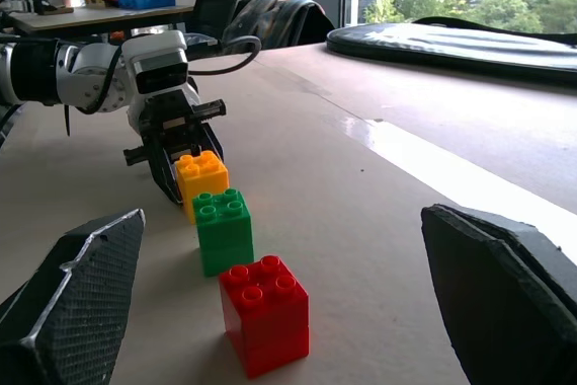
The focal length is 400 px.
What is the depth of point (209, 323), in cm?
20.6
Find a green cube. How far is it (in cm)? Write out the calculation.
Position in the image: (223, 220)
Endpoints: (198, 235), (250, 228)
Apparent span = √((250 − 198)² + (235 − 228)²) = 52 px
Actual span ≈ 3.0 cm
Depth = focal length × actual span ÷ apparent span = 400 × 3.0 ÷ 52 = 23.1 cm
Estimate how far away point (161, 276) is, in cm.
24.2
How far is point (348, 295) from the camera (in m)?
0.215
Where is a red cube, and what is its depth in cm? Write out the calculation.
Position in the image: (263, 297)
Endpoints: (247, 265), (287, 361)
Apparent span = √((287 − 247)² + (361 − 265)²) = 104 px
Actual span ≈ 4.6 cm
Depth = focal length × actual span ÷ apparent span = 400 × 4.6 ÷ 104 = 17.7 cm
